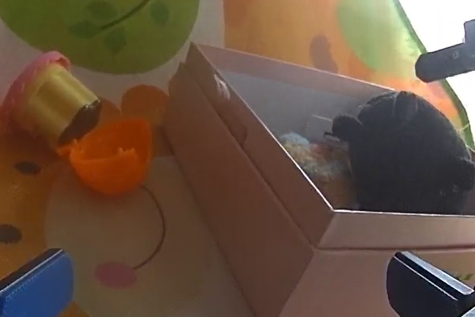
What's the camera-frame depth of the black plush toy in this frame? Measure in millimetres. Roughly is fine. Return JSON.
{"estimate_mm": 266}
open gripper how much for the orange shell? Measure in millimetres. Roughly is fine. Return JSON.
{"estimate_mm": 50}
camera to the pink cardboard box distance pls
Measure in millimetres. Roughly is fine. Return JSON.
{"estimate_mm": 200}
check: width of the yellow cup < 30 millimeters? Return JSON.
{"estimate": false}
